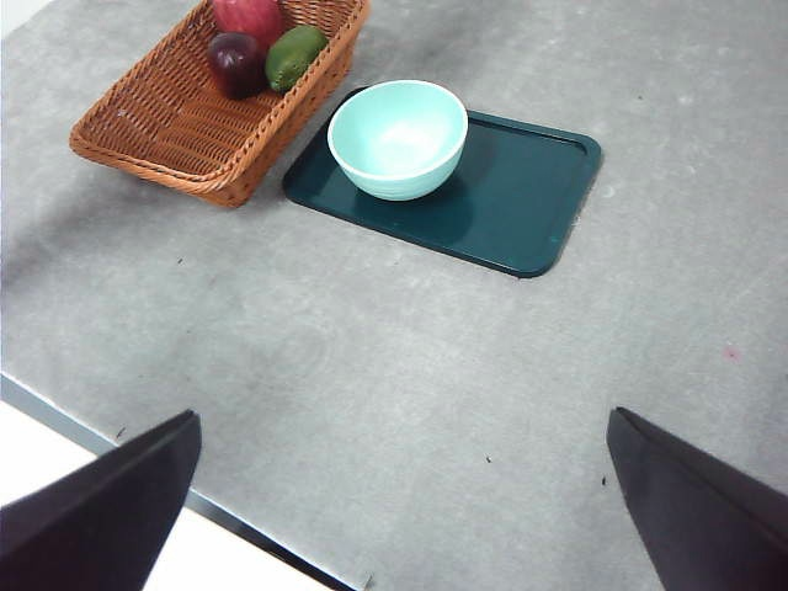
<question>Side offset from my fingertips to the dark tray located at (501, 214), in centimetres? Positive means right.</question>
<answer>8.4</answer>
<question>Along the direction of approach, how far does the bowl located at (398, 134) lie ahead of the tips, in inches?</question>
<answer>17.0</answer>
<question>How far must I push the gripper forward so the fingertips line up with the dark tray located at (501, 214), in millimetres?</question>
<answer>367</answer>
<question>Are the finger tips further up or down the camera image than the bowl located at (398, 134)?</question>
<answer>down</answer>
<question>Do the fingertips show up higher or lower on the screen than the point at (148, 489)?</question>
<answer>higher</answer>
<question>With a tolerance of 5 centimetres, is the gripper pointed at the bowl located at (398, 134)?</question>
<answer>yes</answer>
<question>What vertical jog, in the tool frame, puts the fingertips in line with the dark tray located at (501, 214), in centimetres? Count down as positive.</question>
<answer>3.8</answer>
